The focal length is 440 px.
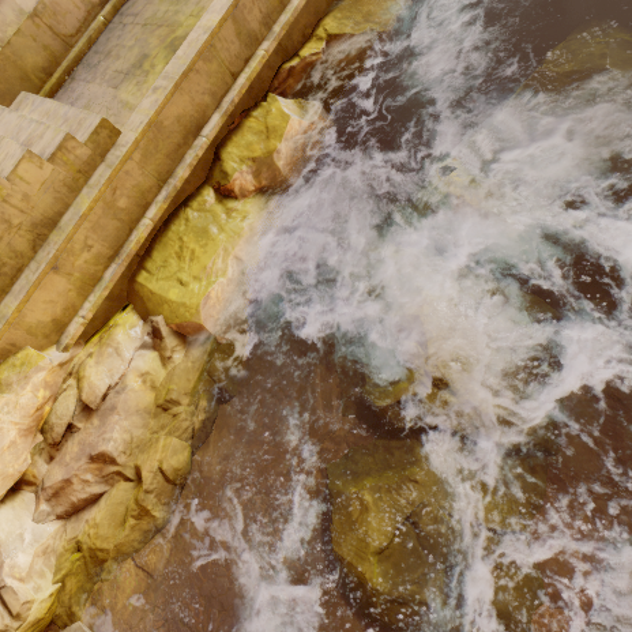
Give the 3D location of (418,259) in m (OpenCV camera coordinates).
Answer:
(1.08, -0.63, 4.67)

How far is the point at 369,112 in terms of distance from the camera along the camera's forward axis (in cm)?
616

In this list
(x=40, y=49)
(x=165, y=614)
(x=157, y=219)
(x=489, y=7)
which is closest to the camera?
(x=165, y=614)

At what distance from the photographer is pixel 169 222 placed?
511 centimetres

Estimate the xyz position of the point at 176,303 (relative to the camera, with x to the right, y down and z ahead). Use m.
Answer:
(-1.60, -0.17, 4.89)

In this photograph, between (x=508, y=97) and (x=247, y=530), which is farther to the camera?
(x=508, y=97)

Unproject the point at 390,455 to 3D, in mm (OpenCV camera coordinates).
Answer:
(649, 1224, 4128)

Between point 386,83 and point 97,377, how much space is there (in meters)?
5.53

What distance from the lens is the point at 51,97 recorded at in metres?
5.46

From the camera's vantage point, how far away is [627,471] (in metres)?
3.58

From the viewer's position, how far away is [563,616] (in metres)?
3.46

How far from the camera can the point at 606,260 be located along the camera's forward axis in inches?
160

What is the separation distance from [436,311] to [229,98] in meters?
3.44

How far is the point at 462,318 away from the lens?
4.18m

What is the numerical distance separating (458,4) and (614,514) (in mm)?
6814

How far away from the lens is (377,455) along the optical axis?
418 centimetres

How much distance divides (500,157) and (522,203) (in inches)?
25.7

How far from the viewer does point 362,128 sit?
6.24 metres

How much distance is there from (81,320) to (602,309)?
5149mm

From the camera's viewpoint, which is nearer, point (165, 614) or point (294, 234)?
point (165, 614)

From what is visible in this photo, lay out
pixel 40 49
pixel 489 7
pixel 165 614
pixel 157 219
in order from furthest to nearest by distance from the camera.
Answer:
pixel 489 7
pixel 40 49
pixel 157 219
pixel 165 614

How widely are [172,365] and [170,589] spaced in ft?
6.92

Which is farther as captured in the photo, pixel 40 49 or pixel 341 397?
pixel 40 49
